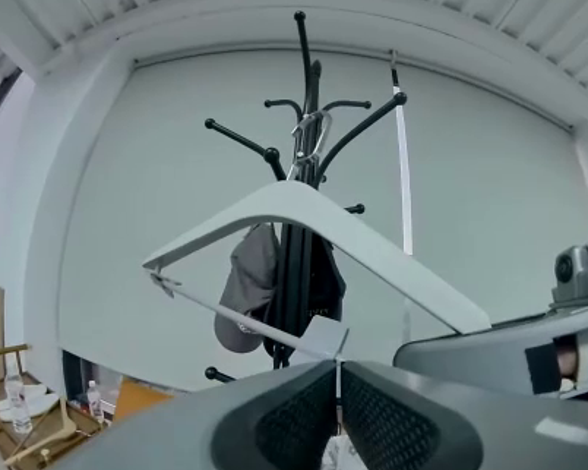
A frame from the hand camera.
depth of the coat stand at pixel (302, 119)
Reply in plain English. The scene depth at the coat stand at pixel (302, 119) is 43.5 centimeters.
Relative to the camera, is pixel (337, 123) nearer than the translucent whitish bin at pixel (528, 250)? I can't see the translucent whitish bin here.
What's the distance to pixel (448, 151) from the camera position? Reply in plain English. The camera is separated from pixel (448, 151) by 93.1 centimeters.
